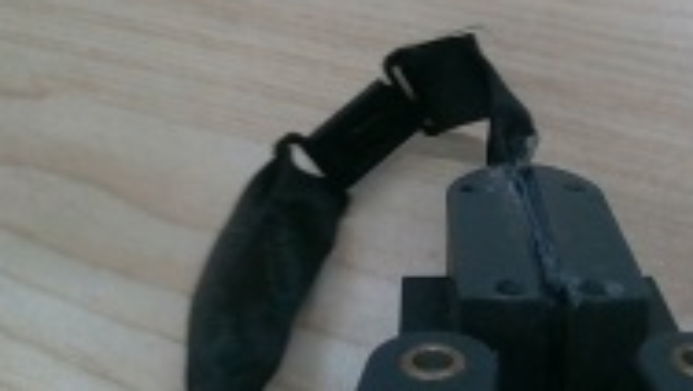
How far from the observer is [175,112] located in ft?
0.518

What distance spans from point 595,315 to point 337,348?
5.5 cm

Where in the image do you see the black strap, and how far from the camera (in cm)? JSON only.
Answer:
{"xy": [263, 252], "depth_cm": 12.3}

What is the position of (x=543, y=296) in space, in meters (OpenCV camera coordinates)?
(0.020, 0.010, 0.078)

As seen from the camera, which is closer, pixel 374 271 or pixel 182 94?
pixel 374 271

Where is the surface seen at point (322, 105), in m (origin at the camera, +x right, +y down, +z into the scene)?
(-0.004, -0.017, 0.151)

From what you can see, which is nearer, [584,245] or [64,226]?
[584,245]

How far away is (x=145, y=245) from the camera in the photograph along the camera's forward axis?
0.470ft

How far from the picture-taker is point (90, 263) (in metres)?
0.144

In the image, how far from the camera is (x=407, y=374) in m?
0.071

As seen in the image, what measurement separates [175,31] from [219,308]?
7.7 centimetres

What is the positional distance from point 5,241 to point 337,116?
0.064 m

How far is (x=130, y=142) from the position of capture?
6.15 inches

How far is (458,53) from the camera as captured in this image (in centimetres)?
12.2

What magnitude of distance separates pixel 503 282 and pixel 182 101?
0.095 meters

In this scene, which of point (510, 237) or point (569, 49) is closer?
point (510, 237)

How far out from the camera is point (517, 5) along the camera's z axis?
0.154m

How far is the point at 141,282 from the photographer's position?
0.140 metres
